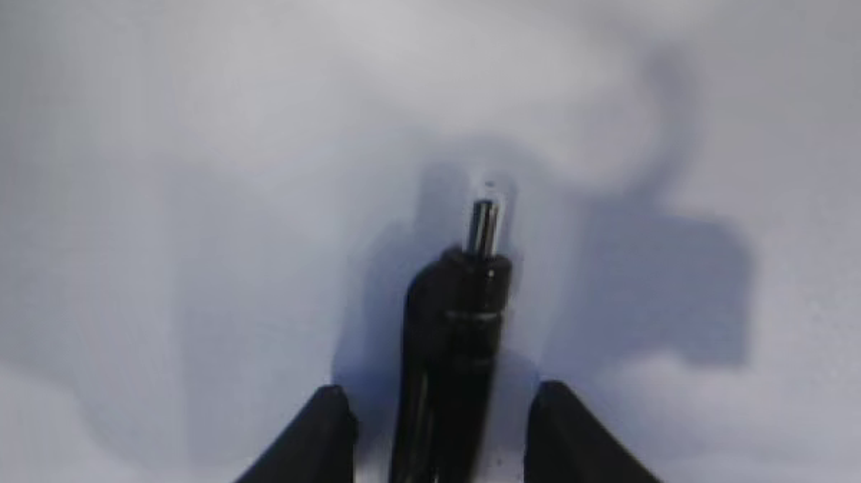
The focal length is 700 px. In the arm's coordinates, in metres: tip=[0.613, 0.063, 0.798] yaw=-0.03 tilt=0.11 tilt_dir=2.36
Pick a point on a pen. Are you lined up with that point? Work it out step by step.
Pen: at (457, 297)
Going straight down, the gripper lands at: (435, 404)
Error right in the picture ≈ 0.003 m
Error up in the picture ≈ 0.023 m
Picture right, in the arm's axes = (cos(yaw), sin(yaw)) = (cos(-0.03), sin(-0.03)) = (1.000, -0.030)
Picture up, in the arm's axes = (-sin(yaw), cos(yaw)) = (0.030, 1.000)
Move = error right · picture right + error up · picture up = 0.003 · (1.000, -0.030) + 0.023 · (0.030, 1.000) = (0.004, 0.023) m
New position = tip + move = (0.613, 0.063) + (0.004, 0.023) = (0.617, 0.086) m
Distance to move = √(0.004² + 0.023²) = 0.023 m
Lined up (within 0.02 m)? 0.023 ≥ 0.02, so no
